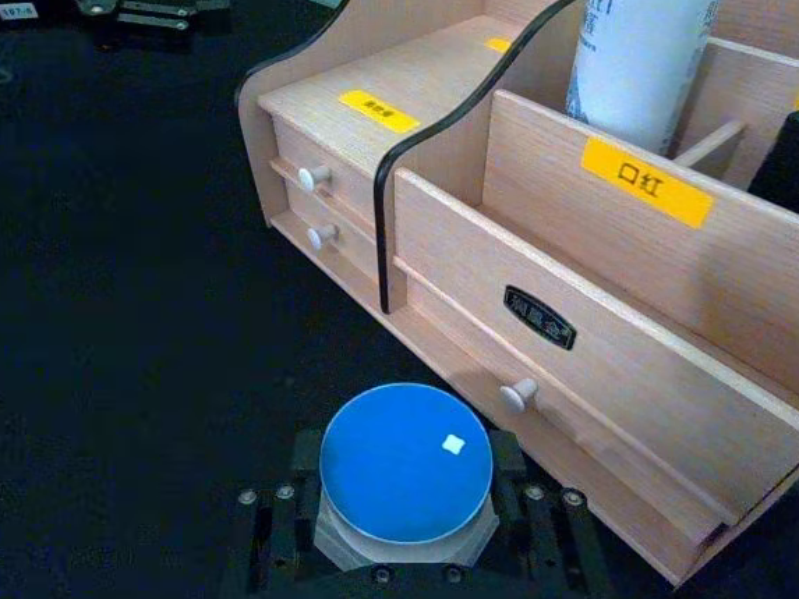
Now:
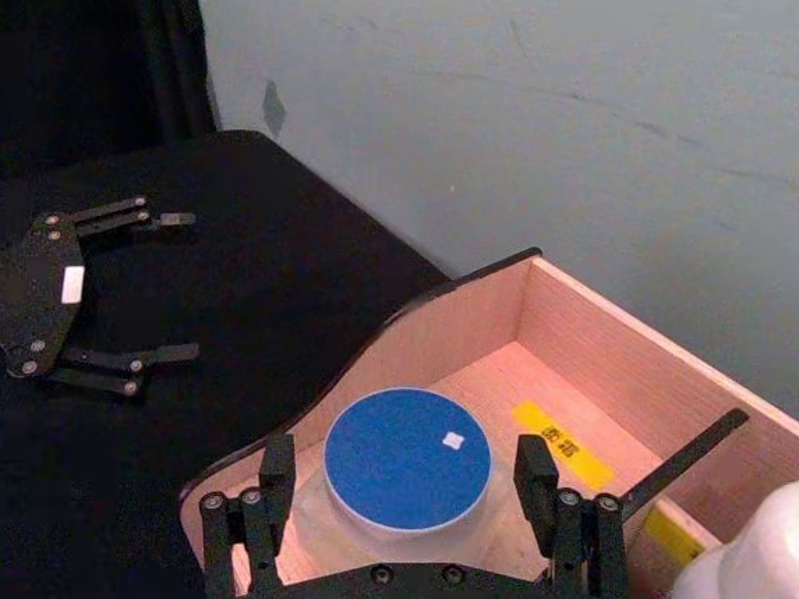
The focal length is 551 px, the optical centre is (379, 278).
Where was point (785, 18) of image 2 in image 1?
out of view
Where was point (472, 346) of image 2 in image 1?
[449, 6]
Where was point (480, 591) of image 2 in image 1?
on the gripper
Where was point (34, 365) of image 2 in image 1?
[100, 8]
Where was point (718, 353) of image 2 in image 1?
hidden
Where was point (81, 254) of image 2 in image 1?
out of view
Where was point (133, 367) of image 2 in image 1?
[180, 13]
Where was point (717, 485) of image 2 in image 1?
hidden
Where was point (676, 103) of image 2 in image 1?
out of view
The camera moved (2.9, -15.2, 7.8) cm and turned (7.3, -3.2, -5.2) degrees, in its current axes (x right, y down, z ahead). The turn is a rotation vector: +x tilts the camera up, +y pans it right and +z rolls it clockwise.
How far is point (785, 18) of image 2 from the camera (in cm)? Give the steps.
In image 1: out of view, so can't triangulate
Depth by eye ≈ 22.1 cm
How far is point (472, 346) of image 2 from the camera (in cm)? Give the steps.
In image 1: (449, 6)
Lens distortion: small
Without the rotation = (449, 6) rotated by (-7.3, 3.2, 5.2) degrees = (496, 95)
Parallax in y = 95 − 346 = -251 px
Pixels from centre = 95 − 278 = -183 px
Depth = (focal length × move down − pixels from centre × move ahead) ÷ parallax = (551 × (-15.2) − (-183) × 7.8) ÷ (-251) = (-8375.2 − (-1427.4)) ÷ (-251) = -6947.8 ÷ (-251) = 27.7 cm
